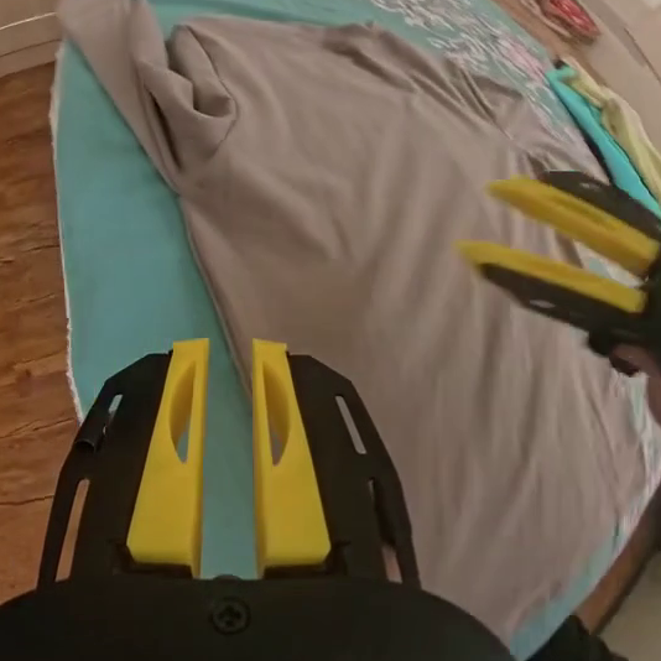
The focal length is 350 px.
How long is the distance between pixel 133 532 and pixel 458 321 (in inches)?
11.71

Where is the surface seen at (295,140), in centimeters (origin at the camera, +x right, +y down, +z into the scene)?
(-2.4, -16.9, 28.6)

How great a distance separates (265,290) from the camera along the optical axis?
24.1 centimetres

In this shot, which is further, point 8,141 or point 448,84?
point 8,141

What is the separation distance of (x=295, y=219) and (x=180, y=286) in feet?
0.342

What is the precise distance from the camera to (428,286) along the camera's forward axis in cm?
30.1

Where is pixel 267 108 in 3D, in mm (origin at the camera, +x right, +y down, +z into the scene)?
(-47, -207, 285)

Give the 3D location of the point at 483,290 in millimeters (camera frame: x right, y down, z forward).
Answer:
(149, -39, 329)

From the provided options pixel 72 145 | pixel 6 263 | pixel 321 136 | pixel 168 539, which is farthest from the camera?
pixel 6 263

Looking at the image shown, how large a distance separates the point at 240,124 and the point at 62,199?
0.538ft

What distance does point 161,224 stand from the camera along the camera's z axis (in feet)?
0.740

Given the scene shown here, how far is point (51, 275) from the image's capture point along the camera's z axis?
637 millimetres

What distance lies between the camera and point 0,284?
0.572 metres

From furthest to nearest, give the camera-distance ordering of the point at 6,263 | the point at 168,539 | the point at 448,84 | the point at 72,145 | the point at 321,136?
the point at 6,263 > the point at 448,84 > the point at 321,136 > the point at 72,145 > the point at 168,539

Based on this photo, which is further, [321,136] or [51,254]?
[51,254]

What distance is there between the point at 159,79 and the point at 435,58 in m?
0.440

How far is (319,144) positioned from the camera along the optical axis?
0.969 feet

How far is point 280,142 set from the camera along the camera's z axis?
0.280m

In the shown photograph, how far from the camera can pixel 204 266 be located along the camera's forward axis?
22.9 centimetres

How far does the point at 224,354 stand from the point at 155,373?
13.0 cm

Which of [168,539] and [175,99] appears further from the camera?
[175,99]

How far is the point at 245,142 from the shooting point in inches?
10.52

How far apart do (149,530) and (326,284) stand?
222 mm
